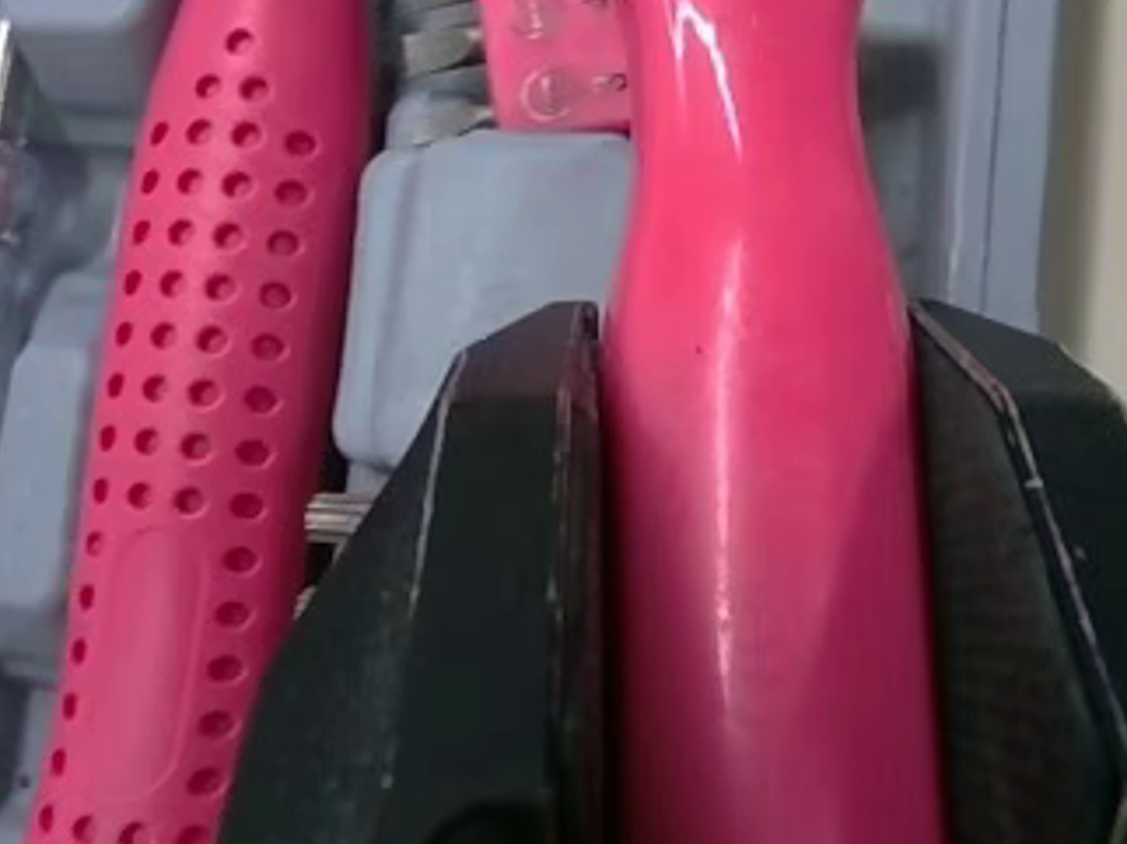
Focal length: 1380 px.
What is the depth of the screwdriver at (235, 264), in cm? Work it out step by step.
Real size: about 1.8 cm
Edge pixels: (120, 244), (348, 285)
Size in the image = sqrt((348 - 120)^2 + (285 - 244)^2) = 232 px
Depth = focal length * real size / size in the image = 1380 * 1.8 / 232 = 10.7 cm
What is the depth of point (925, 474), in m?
0.084
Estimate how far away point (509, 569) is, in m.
0.062
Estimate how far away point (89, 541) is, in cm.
10.7
